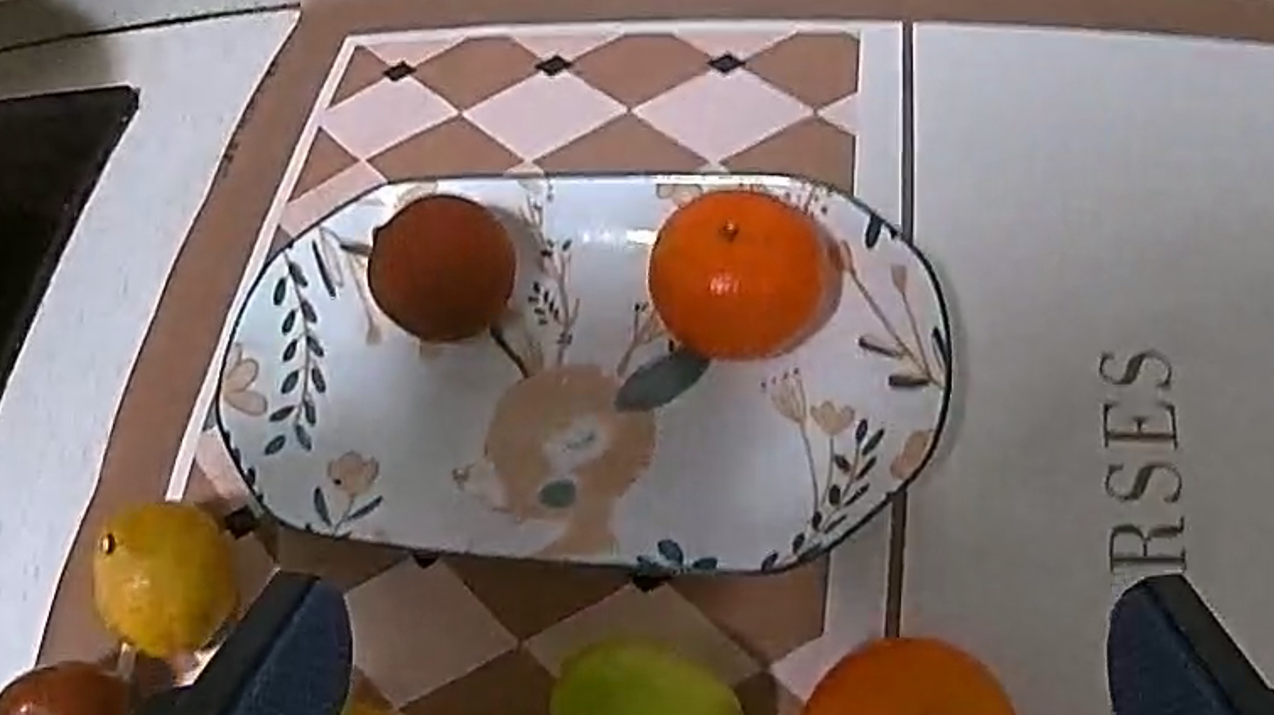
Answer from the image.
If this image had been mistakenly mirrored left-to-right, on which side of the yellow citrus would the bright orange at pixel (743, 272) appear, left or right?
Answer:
Left
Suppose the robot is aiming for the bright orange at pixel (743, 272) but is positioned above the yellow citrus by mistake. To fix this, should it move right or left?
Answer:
Right
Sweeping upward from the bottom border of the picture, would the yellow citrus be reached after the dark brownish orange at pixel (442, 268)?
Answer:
No
